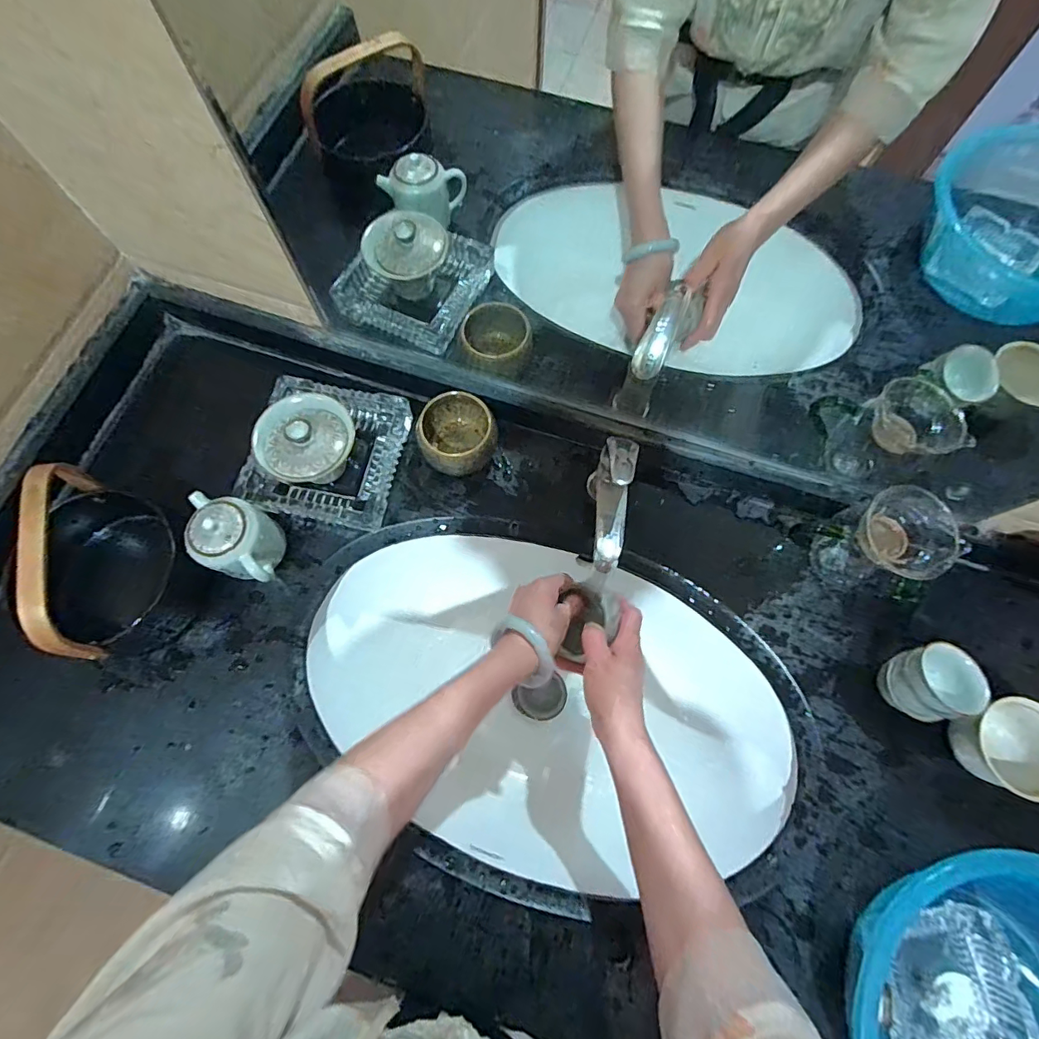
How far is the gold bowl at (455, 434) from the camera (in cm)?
55.8
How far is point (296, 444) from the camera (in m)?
0.49
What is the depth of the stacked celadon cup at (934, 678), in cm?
46.5
